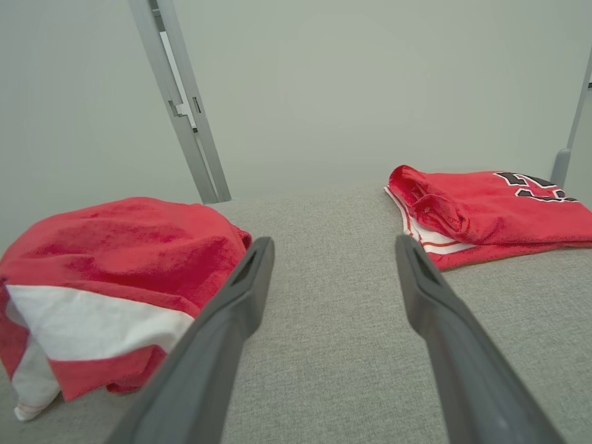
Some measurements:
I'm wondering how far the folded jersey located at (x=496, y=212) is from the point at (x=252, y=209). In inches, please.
Around 12.4 inches.

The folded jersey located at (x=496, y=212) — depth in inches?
Roughly 11.7 inches from the viewpoint.

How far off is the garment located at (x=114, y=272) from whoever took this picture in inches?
Roughly 8.2 inches.

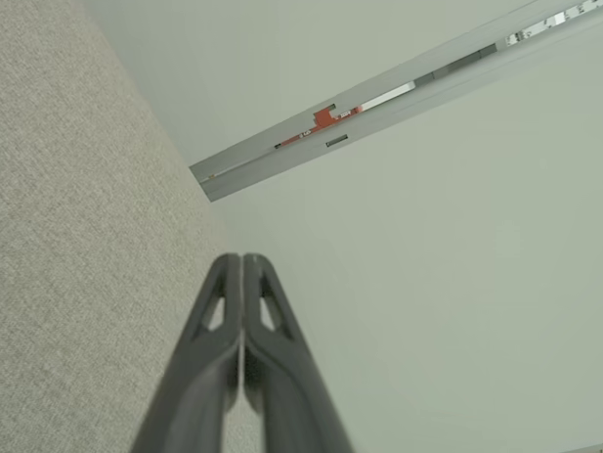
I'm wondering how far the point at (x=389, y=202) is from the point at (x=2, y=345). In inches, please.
Around 27.6 inches.

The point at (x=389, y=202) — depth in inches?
Roughly 32.3 inches from the viewpoint.

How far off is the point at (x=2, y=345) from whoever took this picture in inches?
Roughly 7.0 inches.

